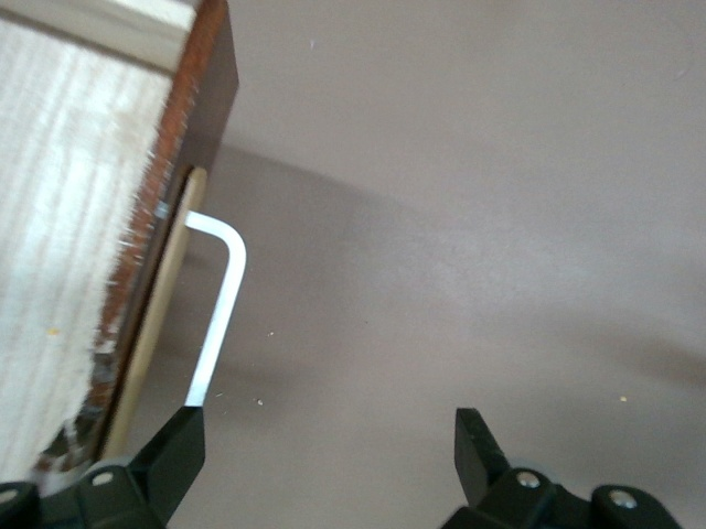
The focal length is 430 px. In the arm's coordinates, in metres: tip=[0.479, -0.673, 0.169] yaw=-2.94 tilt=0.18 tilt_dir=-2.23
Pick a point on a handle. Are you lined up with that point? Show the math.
Handle: pixel (221, 309)
Going straight down, the gripper lands at: (312, 354)
Gap right in the picture ~ -0.047 m
Gap up in the picture ~ 0.046 m
Picture right, in the arm's axes = (cos(yaw), sin(yaw)) = (cos(-2.94), sin(-2.94)) = (-0.980, -0.200)
Picture up, in the arm's axes = (-sin(yaw), cos(yaw)) = (0.200, -0.980)
Move = gap right * picture right + gap up * picture up = -0.047 * (-0.980, -0.200) + 0.046 * (0.200, -0.980) = (0.055, -0.036) m
New position = tip + move = (0.479, -0.673) + (0.055, -0.036) = (0.534, -0.709) m
Distance to move = sqrt(0.055**2 + (-0.036)**2) = 0.066 m
Lined up (within 0.02 m)? 0.066 >= 0.02, so no
